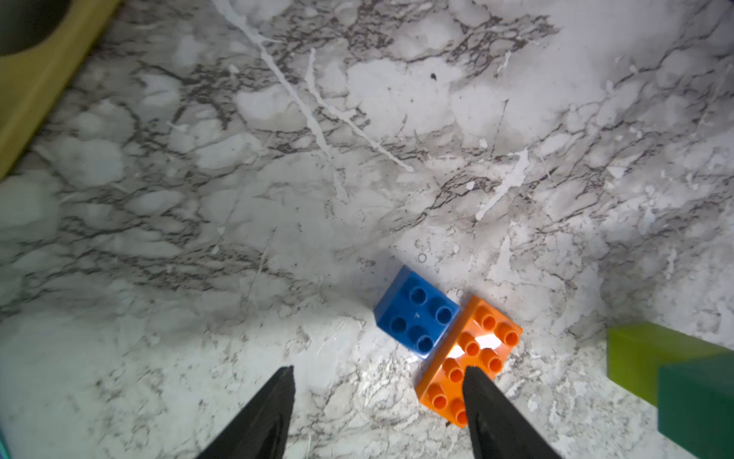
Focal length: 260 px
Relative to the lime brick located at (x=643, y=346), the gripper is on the left.
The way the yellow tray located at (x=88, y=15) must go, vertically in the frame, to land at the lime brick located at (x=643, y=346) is down.
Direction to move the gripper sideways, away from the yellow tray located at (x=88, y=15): right.
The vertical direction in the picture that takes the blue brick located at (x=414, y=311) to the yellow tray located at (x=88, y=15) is up.
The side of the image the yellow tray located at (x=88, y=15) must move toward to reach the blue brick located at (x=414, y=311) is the right.
